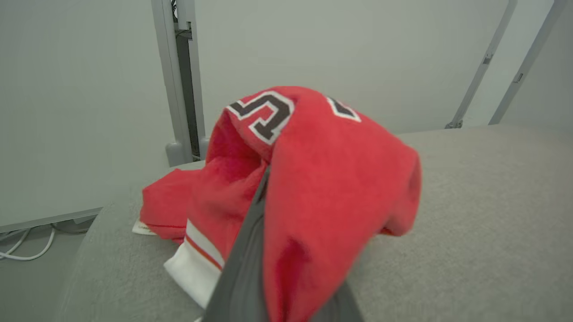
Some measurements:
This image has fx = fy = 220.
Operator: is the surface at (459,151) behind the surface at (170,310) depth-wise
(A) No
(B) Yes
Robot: (B) Yes
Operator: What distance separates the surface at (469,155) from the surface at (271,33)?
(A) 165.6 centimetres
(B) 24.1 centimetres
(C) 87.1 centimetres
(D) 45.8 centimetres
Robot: (D) 45.8 centimetres
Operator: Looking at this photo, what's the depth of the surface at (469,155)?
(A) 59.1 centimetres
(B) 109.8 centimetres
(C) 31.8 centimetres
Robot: (C) 31.8 centimetres
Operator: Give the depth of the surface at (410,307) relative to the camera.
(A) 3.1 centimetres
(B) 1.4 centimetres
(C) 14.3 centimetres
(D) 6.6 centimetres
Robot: (C) 14.3 centimetres
